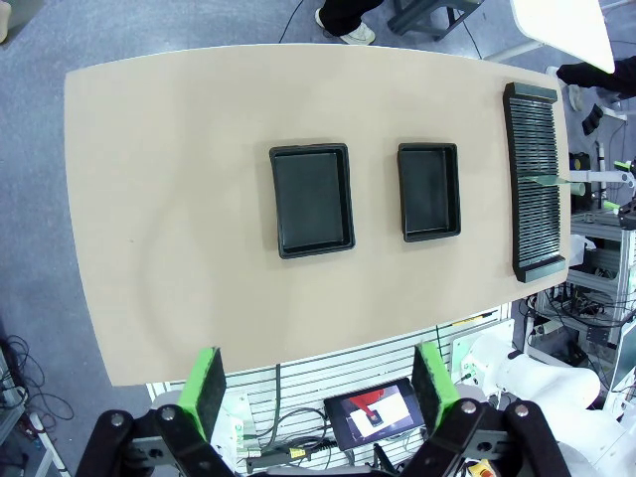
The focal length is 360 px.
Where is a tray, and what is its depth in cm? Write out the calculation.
Location: (312, 191)
Edges: (307, 146), (318, 254)
Size in the image = sqrt((318 - 307)**2 + (254 - 146)**2) = 109 px
Real size ~ 18.9 cm
Distance from the camera = focal length * real size / size in the image = 360 * 18.9 / 109 = 62.4 cm
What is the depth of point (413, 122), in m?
0.673
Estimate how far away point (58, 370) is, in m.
1.320
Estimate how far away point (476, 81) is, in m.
0.702
